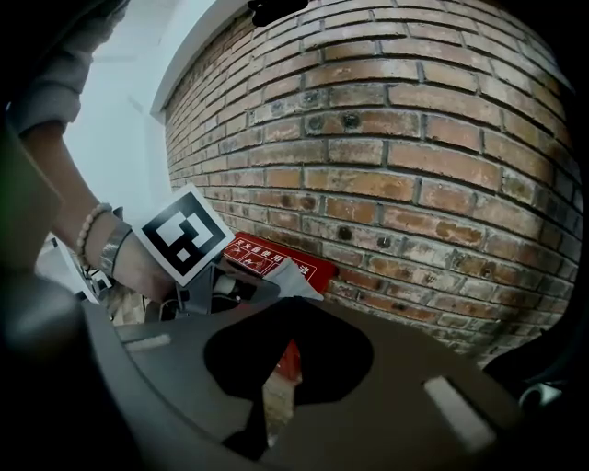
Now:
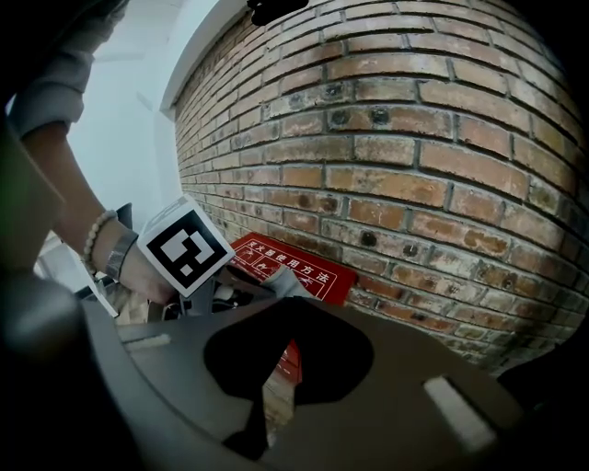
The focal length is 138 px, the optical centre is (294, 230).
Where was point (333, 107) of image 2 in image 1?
[310, 113]
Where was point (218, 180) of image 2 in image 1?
[207, 183]
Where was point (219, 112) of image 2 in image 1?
[208, 117]
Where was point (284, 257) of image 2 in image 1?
[269, 253]
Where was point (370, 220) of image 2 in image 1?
[345, 216]
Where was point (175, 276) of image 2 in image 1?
[171, 262]
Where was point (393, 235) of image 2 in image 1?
[366, 229]
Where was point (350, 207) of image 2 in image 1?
[326, 205]
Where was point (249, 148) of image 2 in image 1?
[236, 152]
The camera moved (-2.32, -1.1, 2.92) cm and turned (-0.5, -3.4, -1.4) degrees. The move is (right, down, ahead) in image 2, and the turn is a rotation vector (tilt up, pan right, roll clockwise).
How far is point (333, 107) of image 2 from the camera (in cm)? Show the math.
In image 1: (310, 113)
Lens distortion: too large to triangulate
Depth by eye ≈ 22.0 cm
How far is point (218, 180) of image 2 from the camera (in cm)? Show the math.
In image 1: (207, 183)
Lens distortion: too large to triangulate
Depth by eye ≈ 57.0 cm
